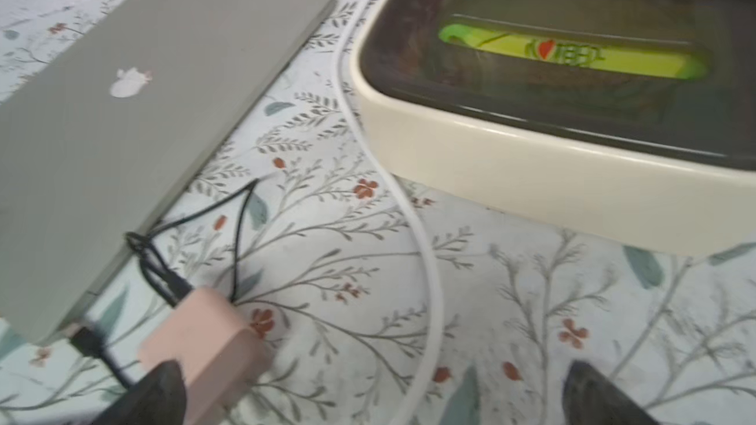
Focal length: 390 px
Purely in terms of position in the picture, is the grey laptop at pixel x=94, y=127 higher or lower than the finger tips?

higher

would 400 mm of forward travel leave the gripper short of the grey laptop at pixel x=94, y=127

no

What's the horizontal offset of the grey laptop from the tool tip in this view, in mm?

left by 212 mm

